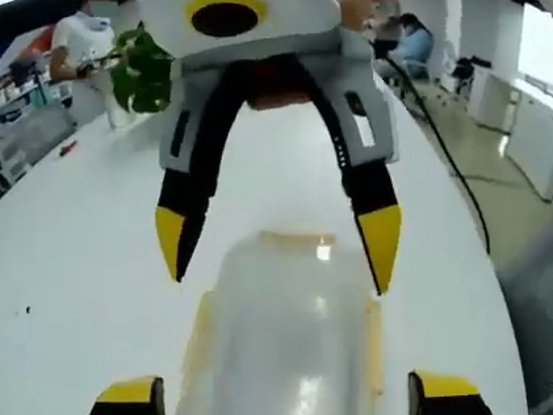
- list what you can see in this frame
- A gripper with two fingers, a white table, a clear shiny item with tan edges, a leafy plant, a black cable, and people in the background.
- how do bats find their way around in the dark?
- Most bats use echolocation, making calls and listening for the echoes.
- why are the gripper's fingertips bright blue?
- They aren't blue, the fingertips are yellow.
- What's the depth to the surface at (364, 301)? Reply in plain English.
- About 24.3 cm from the camera.
- How far away from the viewer does the green plant at pixel (141, 75) sit? Reply in plain English.
- Its depth is about 52.3 cm.
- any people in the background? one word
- Yes
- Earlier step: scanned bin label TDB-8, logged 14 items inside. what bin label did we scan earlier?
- TDB-8
- Distance of the surface at (442, 55) from camera < 200 cm? Yes or no?
- no
